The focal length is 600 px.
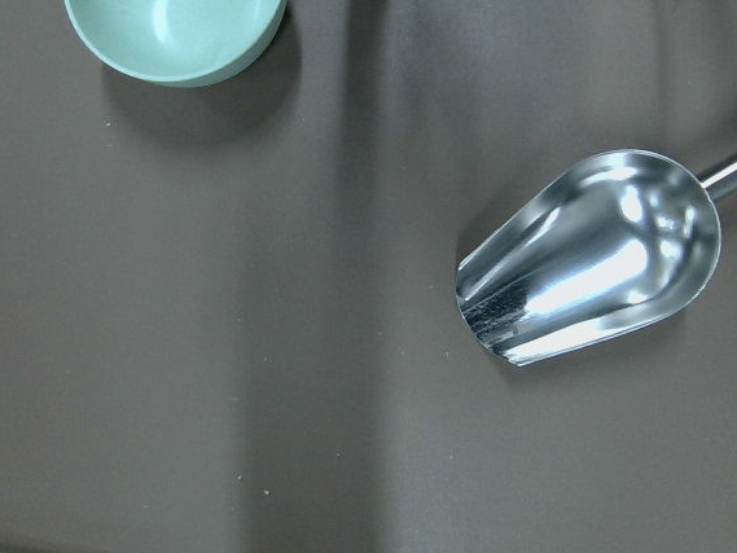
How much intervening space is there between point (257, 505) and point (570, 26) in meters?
0.359

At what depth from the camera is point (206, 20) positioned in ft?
1.276

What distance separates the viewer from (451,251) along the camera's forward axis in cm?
37.3

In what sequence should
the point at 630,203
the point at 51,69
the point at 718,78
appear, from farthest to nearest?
the point at 51,69
the point at 718,78
the point at 630,203

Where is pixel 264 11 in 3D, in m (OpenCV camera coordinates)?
(-0.066, -0.169, 0.379)

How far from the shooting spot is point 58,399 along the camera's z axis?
39.4 centimetres

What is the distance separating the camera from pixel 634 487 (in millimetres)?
356

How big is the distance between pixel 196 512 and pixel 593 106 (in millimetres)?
356

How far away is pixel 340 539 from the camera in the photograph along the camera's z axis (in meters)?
0.372

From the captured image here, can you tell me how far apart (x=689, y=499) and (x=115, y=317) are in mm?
372

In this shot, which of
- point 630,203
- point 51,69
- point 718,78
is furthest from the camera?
point 51,69

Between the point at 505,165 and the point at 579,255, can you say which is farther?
the point at 505,165

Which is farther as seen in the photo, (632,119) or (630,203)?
(632,119)

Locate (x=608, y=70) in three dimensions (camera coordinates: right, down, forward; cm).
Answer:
(14.9, -12.8, 36.8)

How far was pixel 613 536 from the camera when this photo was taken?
356mm

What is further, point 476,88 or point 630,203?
point 476,88

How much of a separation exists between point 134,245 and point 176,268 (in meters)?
0.033

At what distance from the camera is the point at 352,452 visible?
0.374 meters

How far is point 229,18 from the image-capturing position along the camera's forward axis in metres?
0.387

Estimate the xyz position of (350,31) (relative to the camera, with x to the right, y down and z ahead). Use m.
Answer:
(-0.012, -0.159, 0.386)

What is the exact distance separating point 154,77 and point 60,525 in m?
0.288

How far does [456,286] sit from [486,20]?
171 mm

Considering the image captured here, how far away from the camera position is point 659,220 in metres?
0.334
